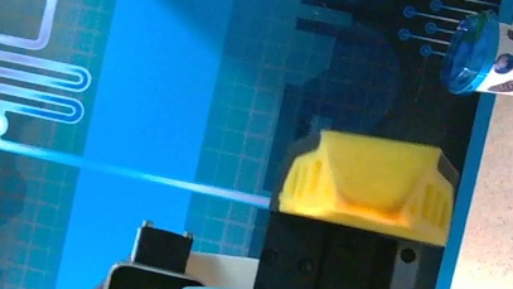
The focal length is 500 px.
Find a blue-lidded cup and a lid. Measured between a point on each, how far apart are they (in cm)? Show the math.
Blue-lidded cup: pixel (493, 58), depth ≈ 52.9 cm
Lid: pixel (475, 39), depth ≈ 55.1 cm
Offset across the image ≈ 2.9 cm
Depth offset = 55.1 - 52.9 = 2.2 cm
Straight-line distance = √(offset across the image² + depth offset²) = √(2.9² + 2.2²) = 3.6 cm
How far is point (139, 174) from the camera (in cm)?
81.3
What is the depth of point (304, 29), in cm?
79.3
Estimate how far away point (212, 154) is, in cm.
80.5
